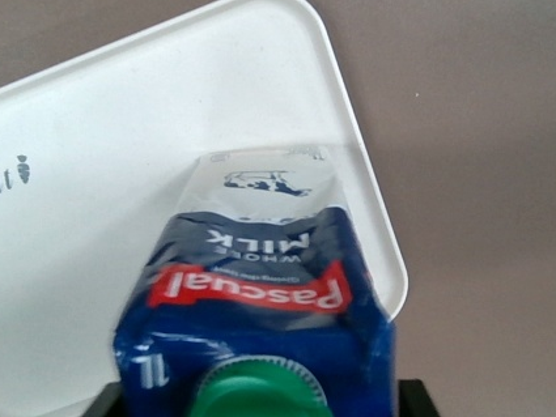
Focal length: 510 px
**Question:** the depth at pixel column 540, row 286?
**Answer:** Somewhere near 32.6 cm.

**Question:** the depth at pixel column 134, row 367?
**Answer:** Somewhere near 11.6 cm.

**Question:** the depth at pixel column 170, row 262?
**Answer:** Somewhere near 15.0 cm.

**Question:** the depth at pixel column 508, row 309?
**Answer:** Somewhere near 33.0 cm.

**Question:** the depth at pixel column 83, row 26?
**Answer:** Somewhere near 28.1 cm.

**Question:** the depth at pixel column 128, row 69?
**Answer:** Somewhere near 28.3 cm.

**Question:** For this image, determine the depth of pixel column 444, row 250.
**Answer:** The depth is 31.9 cm.

**Question:** Any idea how far pixel column 508, row 309 is from pixel column 444, row 250?
**Answer:** Estimated: 6.4 cm.

